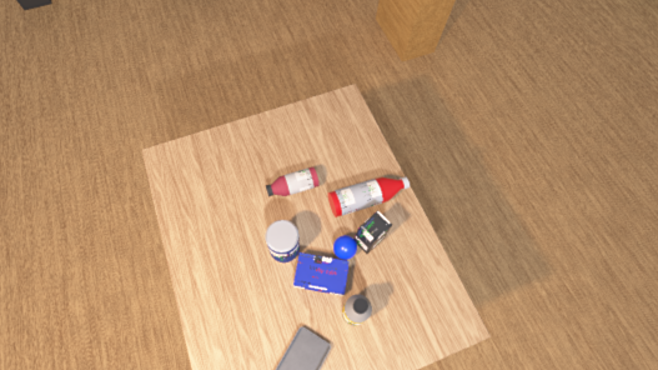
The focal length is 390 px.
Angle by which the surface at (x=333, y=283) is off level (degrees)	0
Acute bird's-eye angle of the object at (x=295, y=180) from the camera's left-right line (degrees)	20
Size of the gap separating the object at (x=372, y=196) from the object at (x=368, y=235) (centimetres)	3.7
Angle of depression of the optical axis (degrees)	66
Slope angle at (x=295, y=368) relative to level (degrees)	0
